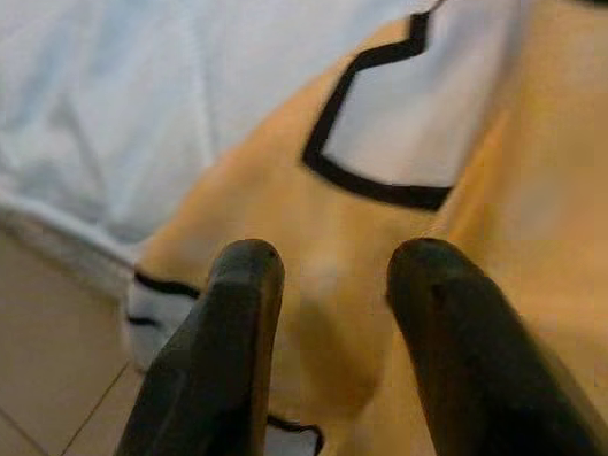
What's the spatial distance between point (302, 210) and point (370, 310), in cm? A rough figure will do. Digits only. 3
how far away is point (302, 210) from the camera in this shot
(Unit: cm) A rough figure will do. Digits only. 13
What distance separates point (89, 114) from point (324, 45), in cm? A rough figure will do. Digits only. 10
From the camera's point of view, is point (214, 10) or point (324, 45) farther away? point (214, 10)
Quick one: depth of point (210, 44), in cm? A rough figure will do. Digits only. 15
From the camera, how far is point (335, 389), in cm? A rough figure will do. Digits only. 13
